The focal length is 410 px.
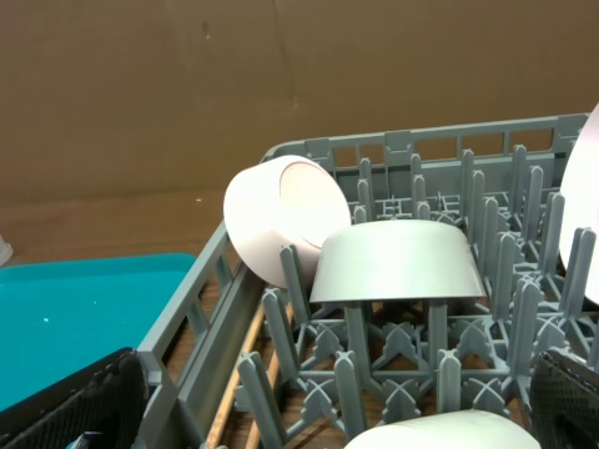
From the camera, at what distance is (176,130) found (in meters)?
0.638

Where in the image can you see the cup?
(439,434)

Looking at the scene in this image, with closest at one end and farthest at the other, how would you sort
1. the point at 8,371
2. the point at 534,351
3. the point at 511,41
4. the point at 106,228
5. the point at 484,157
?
the point at 534,351
the point at 8,371
the point at 484,157
the point at 511,41
the point at 106,228

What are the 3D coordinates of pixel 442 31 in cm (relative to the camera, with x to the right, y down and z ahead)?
(18.1, -24.5, 49.6)

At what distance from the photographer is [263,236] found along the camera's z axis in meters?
0.311

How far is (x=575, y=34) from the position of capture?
468 mm

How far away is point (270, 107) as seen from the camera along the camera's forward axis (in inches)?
23.28

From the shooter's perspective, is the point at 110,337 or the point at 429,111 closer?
the point at 110,337

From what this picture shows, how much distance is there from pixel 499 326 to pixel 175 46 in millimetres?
534

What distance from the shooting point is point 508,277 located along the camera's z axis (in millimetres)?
288

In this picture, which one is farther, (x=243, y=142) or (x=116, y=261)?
(x=243, y=142)

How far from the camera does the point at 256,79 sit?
0.574 meters

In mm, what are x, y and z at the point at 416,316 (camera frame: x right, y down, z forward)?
(92, 72, 310)

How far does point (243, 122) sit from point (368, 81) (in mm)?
193

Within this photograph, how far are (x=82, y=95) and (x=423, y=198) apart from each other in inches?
21.10

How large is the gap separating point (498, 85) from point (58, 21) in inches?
23.98

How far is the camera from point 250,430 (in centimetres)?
27.9

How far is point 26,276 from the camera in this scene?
51.8 cm
